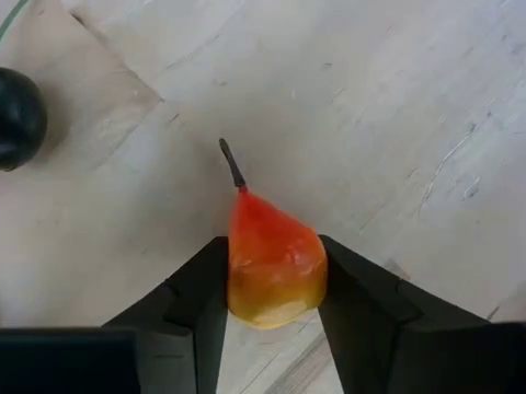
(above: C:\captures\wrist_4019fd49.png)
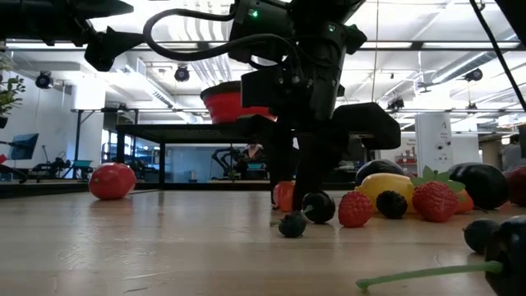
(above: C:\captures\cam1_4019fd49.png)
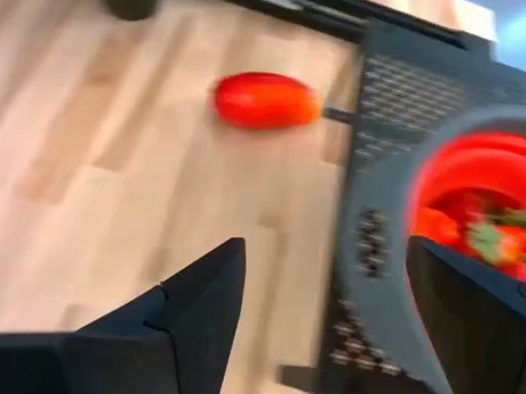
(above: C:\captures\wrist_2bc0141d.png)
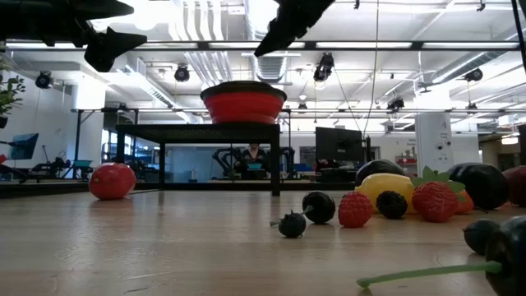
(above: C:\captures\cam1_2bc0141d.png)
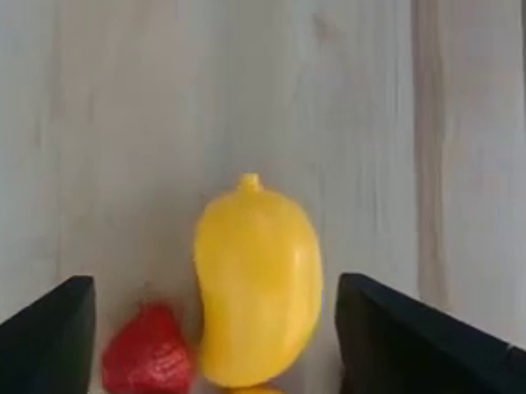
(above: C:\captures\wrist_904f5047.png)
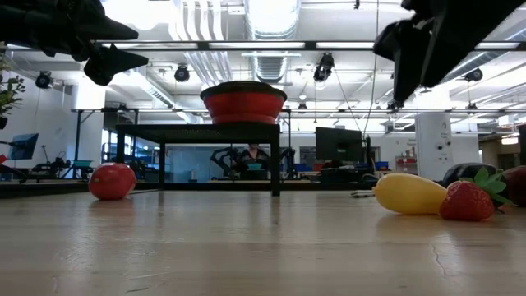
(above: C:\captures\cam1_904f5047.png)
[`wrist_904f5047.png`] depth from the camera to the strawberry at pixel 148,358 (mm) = 188
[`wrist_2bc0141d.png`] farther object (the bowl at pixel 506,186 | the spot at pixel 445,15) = spot at pixel 445,15
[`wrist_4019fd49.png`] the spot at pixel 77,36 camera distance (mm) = 94
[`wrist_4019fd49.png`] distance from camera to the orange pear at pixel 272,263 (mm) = 85
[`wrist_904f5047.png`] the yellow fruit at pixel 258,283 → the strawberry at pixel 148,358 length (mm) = 43
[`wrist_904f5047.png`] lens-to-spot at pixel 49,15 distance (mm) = 208
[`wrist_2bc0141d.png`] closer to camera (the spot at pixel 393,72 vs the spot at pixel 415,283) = spot at pixel 415,283
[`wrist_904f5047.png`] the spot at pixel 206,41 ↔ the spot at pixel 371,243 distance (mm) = 96
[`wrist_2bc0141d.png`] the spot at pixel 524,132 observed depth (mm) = 212
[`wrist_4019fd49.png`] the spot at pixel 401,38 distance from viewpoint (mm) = 110
